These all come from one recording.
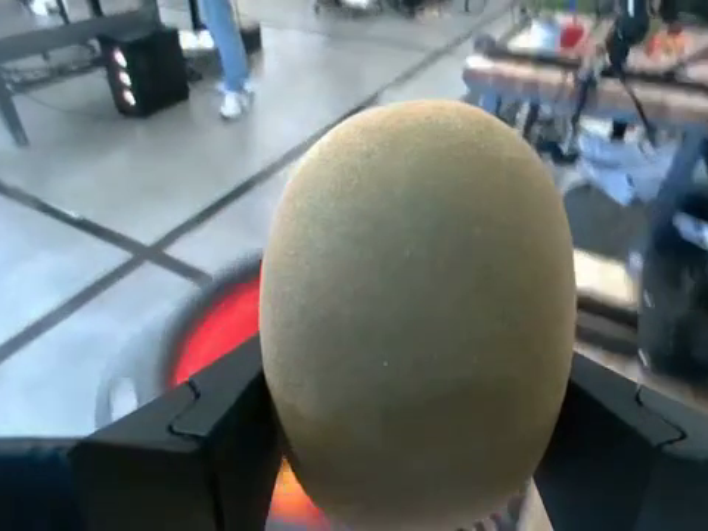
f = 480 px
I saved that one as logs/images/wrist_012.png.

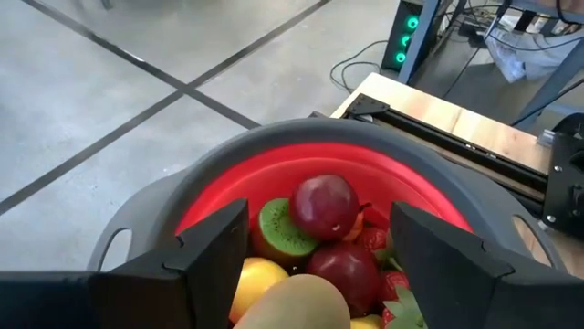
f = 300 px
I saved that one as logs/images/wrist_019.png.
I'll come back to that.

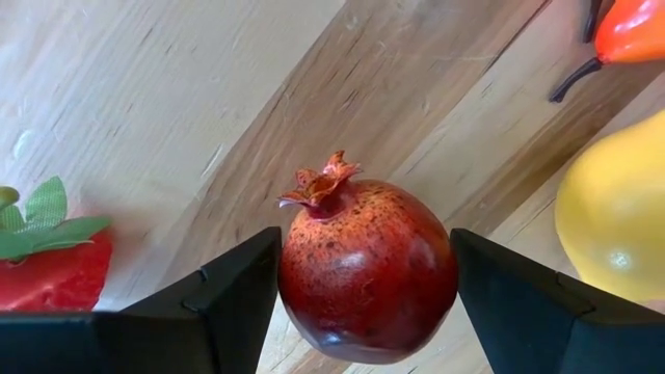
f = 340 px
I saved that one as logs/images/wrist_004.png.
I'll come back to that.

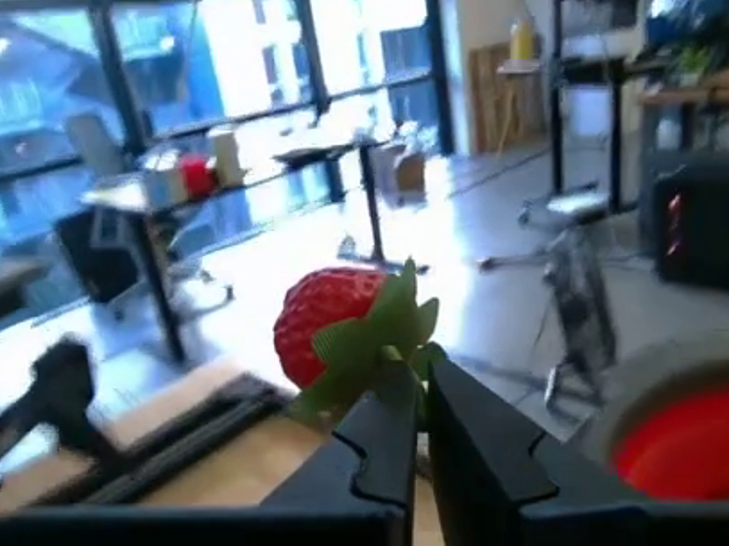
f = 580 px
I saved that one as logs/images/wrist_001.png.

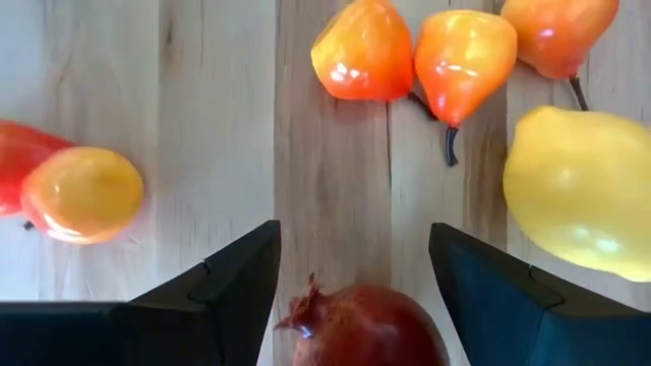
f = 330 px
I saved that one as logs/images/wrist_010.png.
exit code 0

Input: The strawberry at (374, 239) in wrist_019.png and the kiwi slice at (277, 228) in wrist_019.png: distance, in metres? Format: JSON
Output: {"estimate_m": 0.066}
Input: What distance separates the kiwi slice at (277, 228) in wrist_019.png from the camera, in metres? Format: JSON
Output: {"estimate_m": 0.201}
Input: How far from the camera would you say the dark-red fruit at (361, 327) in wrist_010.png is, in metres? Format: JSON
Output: {"estimate_m": 0.087}
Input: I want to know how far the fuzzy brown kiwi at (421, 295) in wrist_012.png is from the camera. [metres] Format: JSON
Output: {"estimate_m": 0.065}
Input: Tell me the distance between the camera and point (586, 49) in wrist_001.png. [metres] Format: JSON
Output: {"estimate_m": 3.060}
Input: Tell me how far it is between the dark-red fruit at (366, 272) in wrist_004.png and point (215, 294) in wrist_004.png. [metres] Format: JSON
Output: {"estimate_m": 0.031}
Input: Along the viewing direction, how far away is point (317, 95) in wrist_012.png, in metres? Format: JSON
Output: {"estimate_m": 3.426}
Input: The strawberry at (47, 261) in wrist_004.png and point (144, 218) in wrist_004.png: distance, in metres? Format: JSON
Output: {"estimate_m": 0.026}
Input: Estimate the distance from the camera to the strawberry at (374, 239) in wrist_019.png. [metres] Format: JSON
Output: {"estimate_m": 0.201}
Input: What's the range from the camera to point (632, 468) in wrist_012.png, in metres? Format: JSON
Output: {"estimate_m": 0.063}
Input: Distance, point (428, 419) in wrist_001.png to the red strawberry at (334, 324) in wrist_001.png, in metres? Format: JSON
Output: {"estimate_m": 0.032}
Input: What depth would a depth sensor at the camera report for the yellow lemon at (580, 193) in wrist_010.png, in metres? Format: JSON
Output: {"estimate_m": 0.089}
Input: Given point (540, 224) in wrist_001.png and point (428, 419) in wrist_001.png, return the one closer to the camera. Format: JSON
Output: {"estimate": "point (428, 419) in wrist_001.png"}
